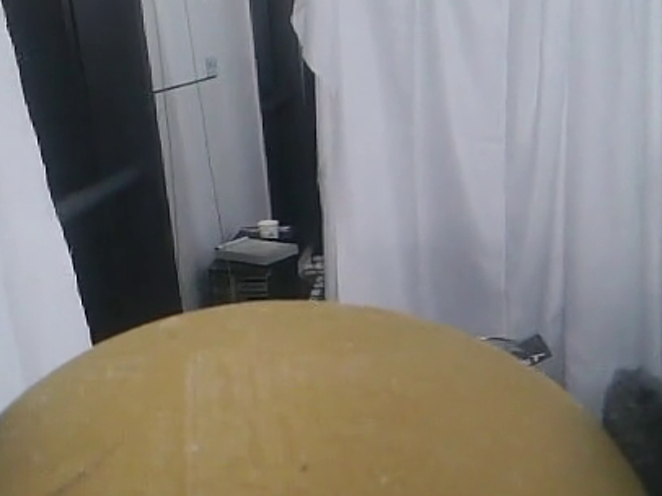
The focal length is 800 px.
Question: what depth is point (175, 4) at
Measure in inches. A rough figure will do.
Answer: 87 in

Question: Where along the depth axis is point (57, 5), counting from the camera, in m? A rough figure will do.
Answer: 1.95 m

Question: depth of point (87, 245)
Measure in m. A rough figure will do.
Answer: 2.07 m

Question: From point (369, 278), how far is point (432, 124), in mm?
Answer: 435 mm

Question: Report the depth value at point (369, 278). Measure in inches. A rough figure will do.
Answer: 84 in

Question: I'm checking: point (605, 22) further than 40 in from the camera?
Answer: yes

